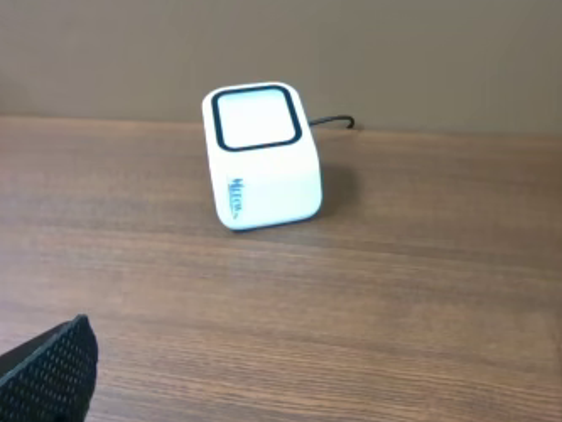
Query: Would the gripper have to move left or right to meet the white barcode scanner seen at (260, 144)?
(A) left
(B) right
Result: (A) left
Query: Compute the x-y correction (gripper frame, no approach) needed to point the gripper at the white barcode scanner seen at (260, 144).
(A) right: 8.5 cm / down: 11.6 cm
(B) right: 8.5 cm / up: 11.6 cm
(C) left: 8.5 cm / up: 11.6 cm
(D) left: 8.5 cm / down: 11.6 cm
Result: (D) left: 8.5 cm / down: 11.6 cm
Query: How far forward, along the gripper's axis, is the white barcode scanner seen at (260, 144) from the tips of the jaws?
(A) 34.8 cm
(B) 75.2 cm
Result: (A) 34.8 cm
